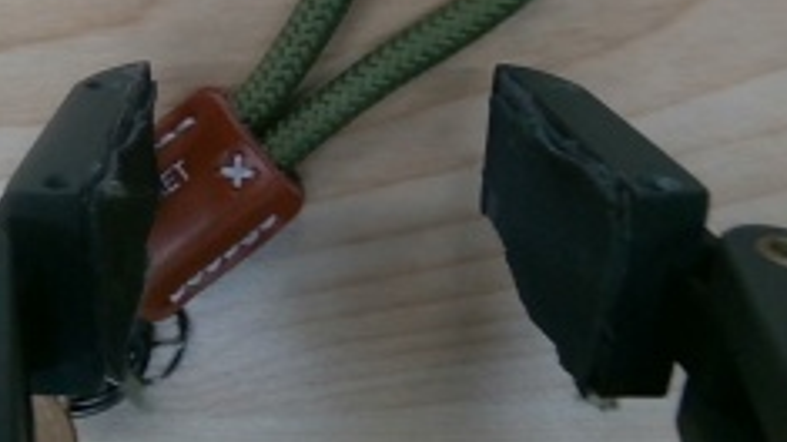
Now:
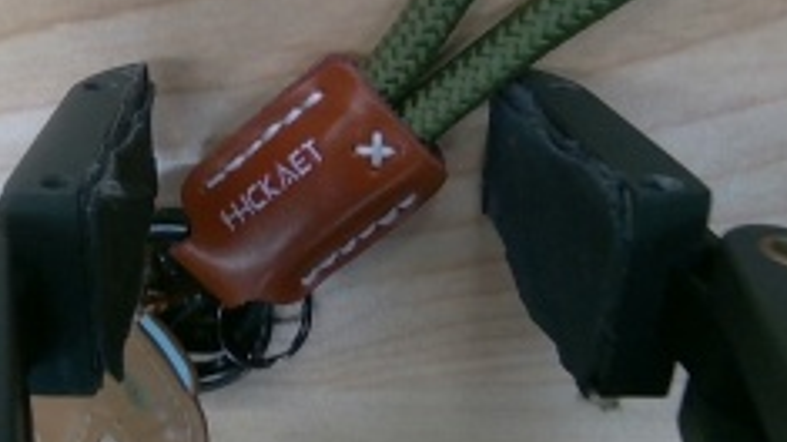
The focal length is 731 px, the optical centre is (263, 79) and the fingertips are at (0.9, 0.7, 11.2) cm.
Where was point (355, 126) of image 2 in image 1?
[220, 149]
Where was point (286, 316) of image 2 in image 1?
[168, 336]
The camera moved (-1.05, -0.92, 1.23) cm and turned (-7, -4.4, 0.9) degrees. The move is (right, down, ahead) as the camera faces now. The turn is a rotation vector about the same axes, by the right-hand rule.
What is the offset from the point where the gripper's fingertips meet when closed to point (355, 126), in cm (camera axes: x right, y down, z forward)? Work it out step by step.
In image 1: (220, 149)
Lens distortion: small
Corrected for the turn = (220, 149) rotated by (7, 4.4, -0.9) degrees = (277, 60)
Parallax in x = 277 - 355 = -78 px
Pixels from centre = 277 - 263 = 14 px
Depth = (focal length * move right - pixels from centre * move ahead) / parallax = (731 * (-1.05) - 14 * 1.23) / (-78) = (-767.55 - 17.22) / (-78) = -784.77 / (-78) = 10.1 cm
Right of the camera = (x - centre x) * depth / focal length = (355 - 263) * 10.1 / 731 = 1.3 cm
Down from the camera = (y - centre y) * depth / focal length = (126 - 79) * 10.1 / 731 = 0.6 cm
From the fingertips = (right, down, depth) - fingertips = (1.3, 0.6, 10.1) - (0.9, 0.7, 11.2) = (0.4, -0.1, -1.1) cm
Between the fingers? yes
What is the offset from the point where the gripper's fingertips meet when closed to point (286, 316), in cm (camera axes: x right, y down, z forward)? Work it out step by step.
In image 1: (168, 336)
Lens distortion: small
Corrected for the turn = (168, 336) rotated by (7, 4.4, -0.9) degrees = (230, 239)
Parallax in y = 239 - 316 = -77 px
Pixels from centre = 239 - 79 = 160 px
Depth = (focal length * move down - pixels from centre * move ahead) / parallax = (731 * (-0.92) - 160 * 1.23) / (-77) = (-672.52 - 196.8) / (-77) = -869.32 / (-77) = 11.3 cm
Right of the camera = (x - centre x) * depth / focal length = (286 - 263) * 11.3 / 731 = 0.4 cm
Down from the camera = (y - centre y) * depth / focal length = (316 - 79) * 11.3 / 731 = 3.7 cm
From the fingertips = (right, down, depth) - fingertips = (0.4, 3.7, 11.3) - (0.9, 0.7, 11.2) = (-0.5, 3.0, 0.1) cm
Between the fingers? no
